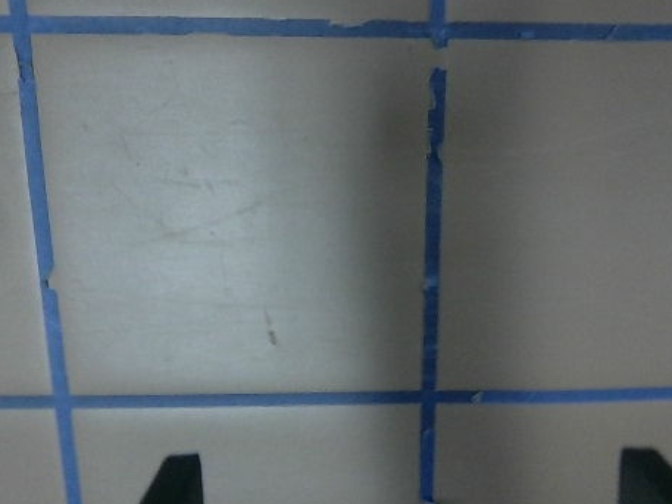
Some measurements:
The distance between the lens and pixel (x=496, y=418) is 0.47 metres.
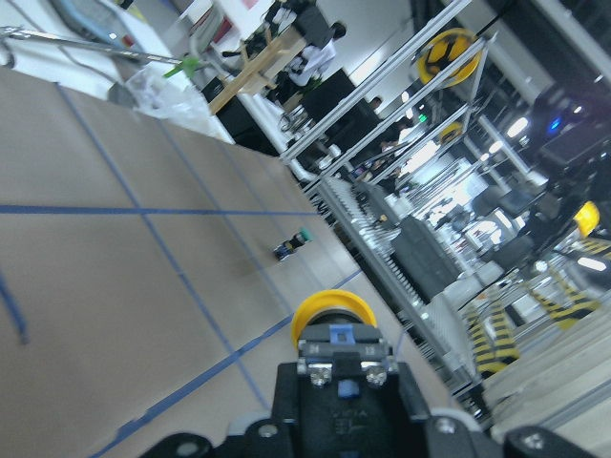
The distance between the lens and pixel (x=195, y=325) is 0.55 metres.
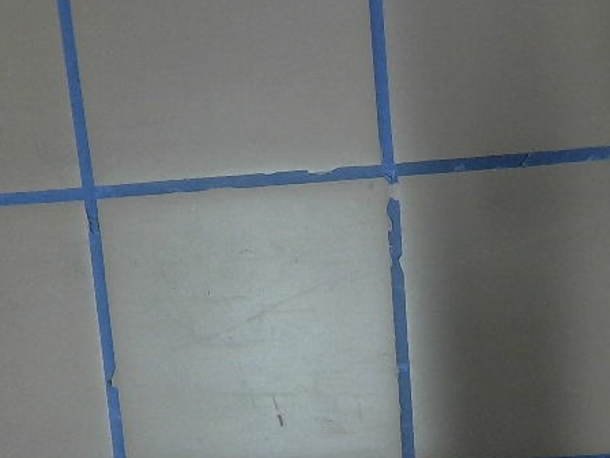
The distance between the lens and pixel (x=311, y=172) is 0.49 metres.
